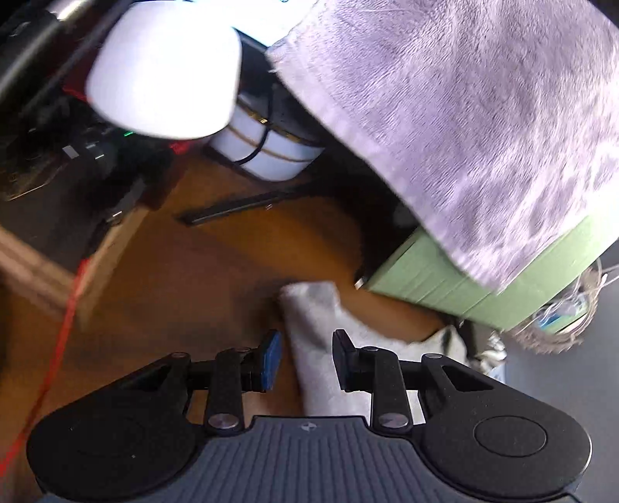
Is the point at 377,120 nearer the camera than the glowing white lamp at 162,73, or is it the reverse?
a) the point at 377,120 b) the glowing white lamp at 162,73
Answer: b
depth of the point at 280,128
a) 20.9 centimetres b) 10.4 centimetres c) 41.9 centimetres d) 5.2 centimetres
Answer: a
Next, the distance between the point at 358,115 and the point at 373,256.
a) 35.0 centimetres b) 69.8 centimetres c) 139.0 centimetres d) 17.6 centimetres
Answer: d
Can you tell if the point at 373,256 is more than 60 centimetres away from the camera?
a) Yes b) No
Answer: b
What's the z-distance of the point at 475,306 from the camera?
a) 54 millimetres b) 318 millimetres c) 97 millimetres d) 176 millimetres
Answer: b
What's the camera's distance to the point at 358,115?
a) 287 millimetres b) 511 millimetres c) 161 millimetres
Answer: c
